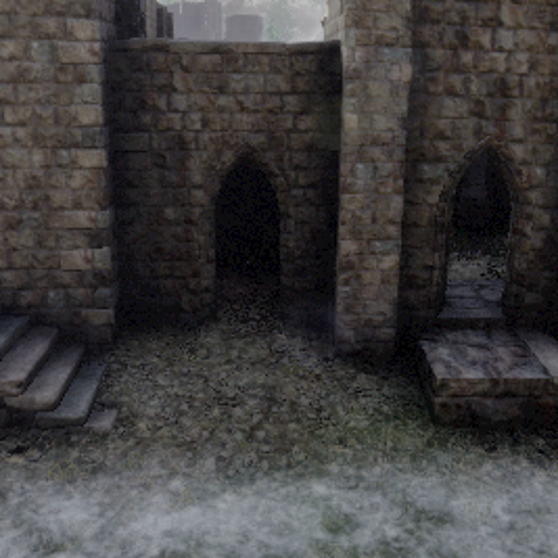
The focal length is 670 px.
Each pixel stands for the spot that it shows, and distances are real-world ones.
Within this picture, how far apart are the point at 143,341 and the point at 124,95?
17.5 feet

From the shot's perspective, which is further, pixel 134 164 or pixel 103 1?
pixel 134 164

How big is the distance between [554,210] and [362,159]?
4.52 m

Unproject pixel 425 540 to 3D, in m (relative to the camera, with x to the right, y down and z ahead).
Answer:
(2.35, 4.06, 10.89)

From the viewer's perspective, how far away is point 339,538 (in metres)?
11.0

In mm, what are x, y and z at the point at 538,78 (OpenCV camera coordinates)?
(5483, -4249, 13274)

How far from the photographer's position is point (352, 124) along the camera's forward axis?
13.2 m

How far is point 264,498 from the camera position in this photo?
38.0 feet

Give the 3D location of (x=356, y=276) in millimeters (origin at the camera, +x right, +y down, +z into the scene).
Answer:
(1693, -97, 14274)

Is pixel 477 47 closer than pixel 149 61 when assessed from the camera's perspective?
Yes

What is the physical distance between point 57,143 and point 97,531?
7.13 metres

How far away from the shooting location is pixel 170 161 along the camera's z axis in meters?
14.7

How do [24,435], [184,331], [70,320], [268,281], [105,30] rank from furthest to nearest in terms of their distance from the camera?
[268,281]
[184,331]
[70,320]
[105,30]
[24,435]

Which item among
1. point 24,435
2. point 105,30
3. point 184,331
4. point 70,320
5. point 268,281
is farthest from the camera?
point 268,281

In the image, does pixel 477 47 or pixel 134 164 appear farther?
pixel 134 164

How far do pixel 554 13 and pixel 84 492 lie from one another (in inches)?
493

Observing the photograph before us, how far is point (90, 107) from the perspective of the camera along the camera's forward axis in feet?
43.2

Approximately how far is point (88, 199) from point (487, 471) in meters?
9.26

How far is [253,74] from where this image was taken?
14131 millimetres

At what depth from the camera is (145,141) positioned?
47.6 feet

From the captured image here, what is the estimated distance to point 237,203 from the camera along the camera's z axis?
18268mm

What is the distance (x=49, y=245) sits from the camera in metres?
14.1

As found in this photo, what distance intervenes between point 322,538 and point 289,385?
3662 mm
